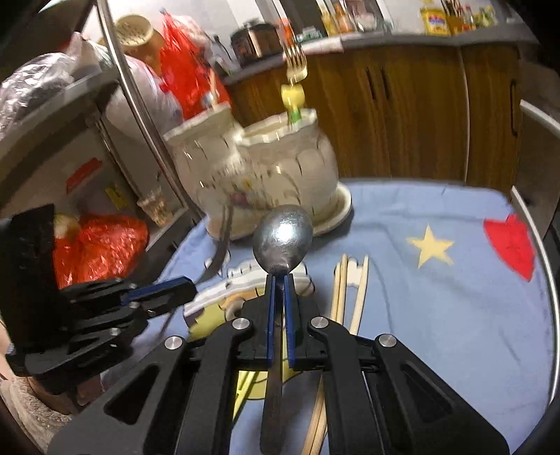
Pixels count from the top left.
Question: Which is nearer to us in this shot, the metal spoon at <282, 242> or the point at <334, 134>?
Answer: metal spoon at <282, 242>

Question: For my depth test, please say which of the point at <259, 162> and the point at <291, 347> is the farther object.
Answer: point at <259, 162>

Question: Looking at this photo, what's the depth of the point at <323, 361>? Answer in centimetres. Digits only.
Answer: 6.5

